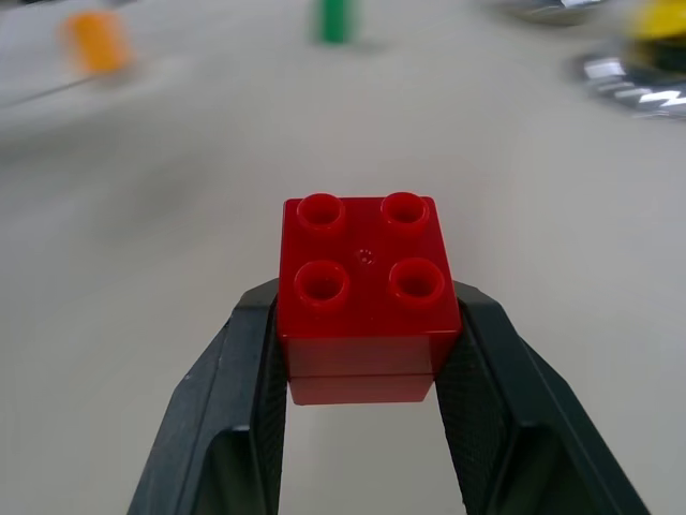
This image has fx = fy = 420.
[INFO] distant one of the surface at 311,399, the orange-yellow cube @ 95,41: The orange-yellow cube @ 95,41.
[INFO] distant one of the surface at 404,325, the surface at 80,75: The surface at 80,75.
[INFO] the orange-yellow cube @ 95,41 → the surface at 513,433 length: 17.0 inches.
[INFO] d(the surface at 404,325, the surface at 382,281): 0.4 inches.
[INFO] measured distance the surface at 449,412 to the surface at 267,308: 1.5 inches.
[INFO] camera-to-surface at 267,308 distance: 3.0 inches.
